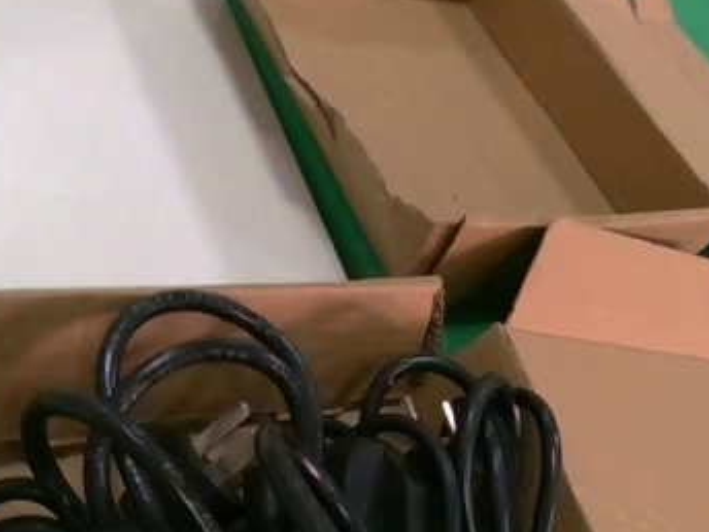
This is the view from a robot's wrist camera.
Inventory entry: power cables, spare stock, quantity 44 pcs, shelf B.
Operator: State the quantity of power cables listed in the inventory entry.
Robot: 44 pcs
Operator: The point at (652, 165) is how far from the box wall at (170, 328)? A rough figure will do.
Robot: It's about 31 centimetres.
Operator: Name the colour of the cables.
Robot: Black
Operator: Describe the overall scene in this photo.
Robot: Several open cardboard boxes sit close together on a green surface, with a plain white area at the upper left. The box at the bottom left holds a tangle of black cables with plugs, while the box at the upper right looks empty and has a torn edge.
